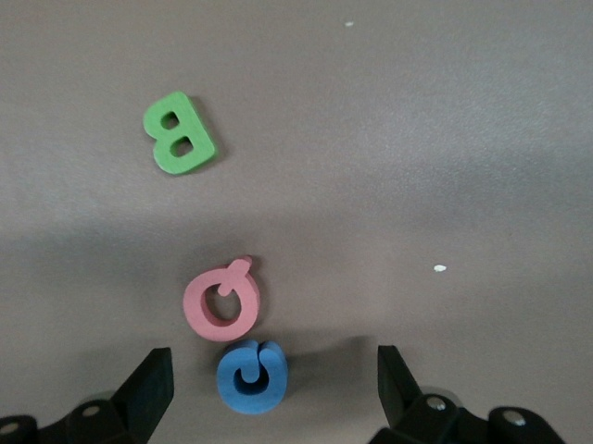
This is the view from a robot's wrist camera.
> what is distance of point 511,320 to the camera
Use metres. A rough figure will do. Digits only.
0.16
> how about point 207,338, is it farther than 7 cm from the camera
Yes
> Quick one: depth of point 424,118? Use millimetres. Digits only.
154
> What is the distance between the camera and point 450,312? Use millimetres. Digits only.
160
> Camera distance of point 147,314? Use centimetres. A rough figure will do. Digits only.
16
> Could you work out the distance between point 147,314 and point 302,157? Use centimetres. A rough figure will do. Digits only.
10
